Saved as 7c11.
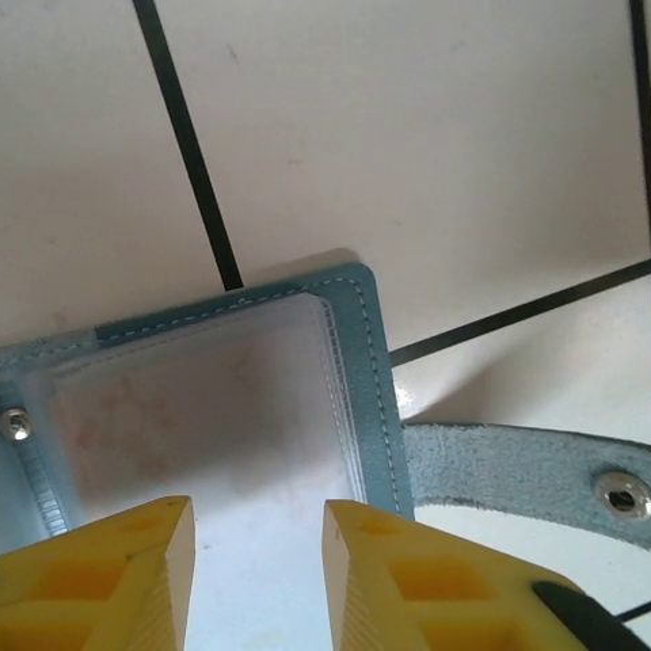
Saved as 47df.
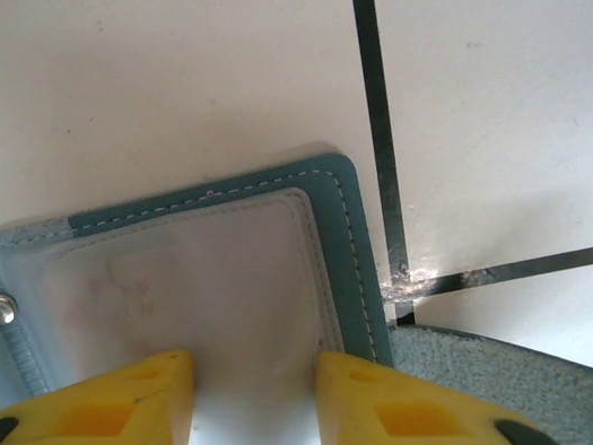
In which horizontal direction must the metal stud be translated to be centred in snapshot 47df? Right
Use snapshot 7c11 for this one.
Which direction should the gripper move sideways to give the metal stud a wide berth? Left
